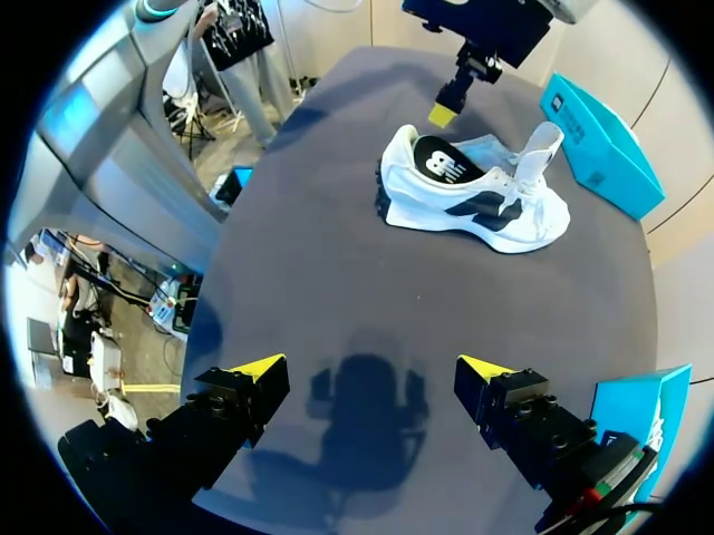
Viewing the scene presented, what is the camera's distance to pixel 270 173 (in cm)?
34.5

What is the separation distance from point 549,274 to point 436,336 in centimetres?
20.2

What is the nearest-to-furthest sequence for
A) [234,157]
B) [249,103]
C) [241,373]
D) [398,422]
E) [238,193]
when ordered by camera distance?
[241,373]
[398,422]
[238,193]
[249,103]
[234,157]

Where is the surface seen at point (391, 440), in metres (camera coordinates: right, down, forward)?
(0.021, 0.192, 0.221)

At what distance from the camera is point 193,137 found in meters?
1.534

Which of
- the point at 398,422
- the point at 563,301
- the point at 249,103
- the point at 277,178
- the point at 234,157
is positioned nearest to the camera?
the point at 398,422

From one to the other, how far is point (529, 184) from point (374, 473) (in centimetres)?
37.6

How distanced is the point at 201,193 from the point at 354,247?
0.578 meters

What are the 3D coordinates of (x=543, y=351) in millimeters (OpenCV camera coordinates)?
(232, 105, 244)

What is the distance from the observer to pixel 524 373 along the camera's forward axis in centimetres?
7.8

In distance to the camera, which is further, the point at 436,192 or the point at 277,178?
the point at 277,178

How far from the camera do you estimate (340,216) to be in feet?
1.022

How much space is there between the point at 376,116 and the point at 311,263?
0.322 m

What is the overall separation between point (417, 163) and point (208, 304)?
1.084ft

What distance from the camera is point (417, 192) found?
240 mm

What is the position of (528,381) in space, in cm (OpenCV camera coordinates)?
(6.2, 4.3, 7.1)

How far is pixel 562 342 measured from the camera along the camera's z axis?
245 millimetres

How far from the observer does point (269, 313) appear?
0.891 feet

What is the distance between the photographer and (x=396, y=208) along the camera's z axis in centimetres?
28.2

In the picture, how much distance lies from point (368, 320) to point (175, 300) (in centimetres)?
91.4

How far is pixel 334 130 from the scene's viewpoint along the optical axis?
373mm

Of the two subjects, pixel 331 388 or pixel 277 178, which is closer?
pixel 331 388
